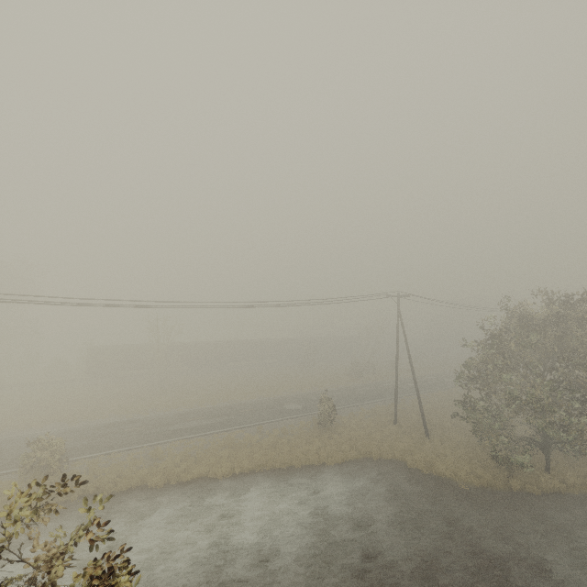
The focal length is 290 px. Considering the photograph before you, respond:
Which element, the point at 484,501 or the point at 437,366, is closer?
the point at 484,501

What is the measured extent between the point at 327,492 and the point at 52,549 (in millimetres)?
14968

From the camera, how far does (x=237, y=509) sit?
15789mm

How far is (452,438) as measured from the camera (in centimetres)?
2359

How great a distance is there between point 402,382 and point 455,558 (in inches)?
1267

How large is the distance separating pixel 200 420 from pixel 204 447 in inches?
208

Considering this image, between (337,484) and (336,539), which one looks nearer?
(336,539)

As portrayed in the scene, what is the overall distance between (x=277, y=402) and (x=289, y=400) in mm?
1528

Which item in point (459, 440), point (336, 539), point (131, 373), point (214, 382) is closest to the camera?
point (336, 539)

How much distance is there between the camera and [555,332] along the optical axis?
1675cm

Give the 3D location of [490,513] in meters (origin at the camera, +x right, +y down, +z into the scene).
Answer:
(10.25, 11.45, 15.30)

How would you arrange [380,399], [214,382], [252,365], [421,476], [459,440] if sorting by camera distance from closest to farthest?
[421,476] → [459,440] → [380,399] → [214,382] → [252,365]

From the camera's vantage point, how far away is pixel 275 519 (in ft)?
49.1

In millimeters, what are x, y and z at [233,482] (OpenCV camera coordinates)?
(-3707, 11686, 18109)

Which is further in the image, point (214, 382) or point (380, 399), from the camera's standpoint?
point (214, 382)

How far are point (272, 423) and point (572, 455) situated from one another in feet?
71.9

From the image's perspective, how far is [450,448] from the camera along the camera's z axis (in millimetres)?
22203

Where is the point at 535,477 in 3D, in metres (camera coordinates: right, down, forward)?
(14.82, 11.28, 18.00)

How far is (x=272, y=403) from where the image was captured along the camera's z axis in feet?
108

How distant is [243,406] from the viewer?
3169cm
